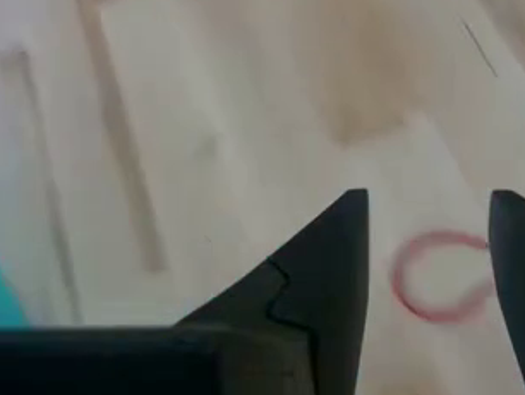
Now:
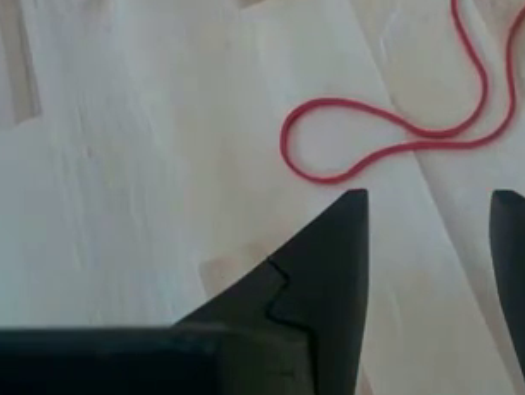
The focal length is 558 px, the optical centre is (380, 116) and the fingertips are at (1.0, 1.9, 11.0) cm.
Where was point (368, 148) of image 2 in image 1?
[475, 282]
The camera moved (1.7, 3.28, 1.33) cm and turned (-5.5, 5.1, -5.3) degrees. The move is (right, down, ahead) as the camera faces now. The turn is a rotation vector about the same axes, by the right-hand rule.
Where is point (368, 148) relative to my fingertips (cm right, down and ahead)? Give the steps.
In image 1: (475, 282)
Lens distortion: small
Without the rotation = (475, 282) rotated by (5.5, -5.1, 5.3) degrees = (410, 229)
Disparity in y = 229 - 148 = 81 px
Pixels from centre = 229 - 116 = 113 px
Depth = (focal length * move down - pixels from centre * move ahead) / disparity = (558 * 3.28 - 113 * 1.33) / 81 = (1830.24 - 150.29) / 81 = 1679.95 / 81 = 20.7 cm
Right of the camera = (x - centre x) * depth / focal length = (368 - 380) * 20.7 / 558 = -0.4 cm
Down from the camera = (y - centre y) * depth / focal length = (148 - 116) * 20.7 / 558 = 1.2 cm
From the fingertips = (right, down, depth) - fingertips = (-0.4, 1.2, 20.7) - (1.0, 1.9, 11.0) = (-1.4, -0.7, 9.7) cm
Would closing now pinch that exact spot? no
